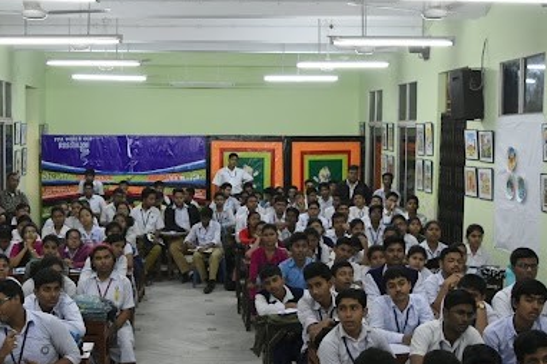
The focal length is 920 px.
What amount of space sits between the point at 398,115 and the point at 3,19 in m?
7.31

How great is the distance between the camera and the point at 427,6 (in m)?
11.3

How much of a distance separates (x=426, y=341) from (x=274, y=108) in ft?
51.4

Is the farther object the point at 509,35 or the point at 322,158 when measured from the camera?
the point at 322,158

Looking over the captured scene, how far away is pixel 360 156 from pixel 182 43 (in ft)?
15.9

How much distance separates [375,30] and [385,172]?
12.9ft

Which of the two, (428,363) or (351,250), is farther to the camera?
(351,250)

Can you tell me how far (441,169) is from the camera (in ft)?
46.9

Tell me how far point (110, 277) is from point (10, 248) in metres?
2.85

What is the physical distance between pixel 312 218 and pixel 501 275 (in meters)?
3.23

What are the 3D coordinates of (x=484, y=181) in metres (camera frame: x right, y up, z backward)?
(2.76, 0.01, -12.25)

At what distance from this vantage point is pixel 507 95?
11.8 metres

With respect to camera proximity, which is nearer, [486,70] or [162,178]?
[486,70]

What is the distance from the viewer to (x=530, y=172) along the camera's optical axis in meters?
10.8

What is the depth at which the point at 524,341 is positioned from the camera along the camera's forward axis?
4.90 metres

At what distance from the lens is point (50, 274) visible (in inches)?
249

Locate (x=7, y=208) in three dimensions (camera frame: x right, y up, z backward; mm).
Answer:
(-4207, -418, -14340)

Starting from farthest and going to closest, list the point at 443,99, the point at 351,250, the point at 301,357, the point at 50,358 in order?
the point at 443,99 > the point at 351,250 > the point at 301,357 > the point at 50,358

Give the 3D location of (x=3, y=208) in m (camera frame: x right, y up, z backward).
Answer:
(-4.24, -0.41, -14.21)

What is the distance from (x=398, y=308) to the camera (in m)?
6.99

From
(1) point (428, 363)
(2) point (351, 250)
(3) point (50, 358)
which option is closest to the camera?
(1) point (428, 363)

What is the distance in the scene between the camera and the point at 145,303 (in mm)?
12689

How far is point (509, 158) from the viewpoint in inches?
453
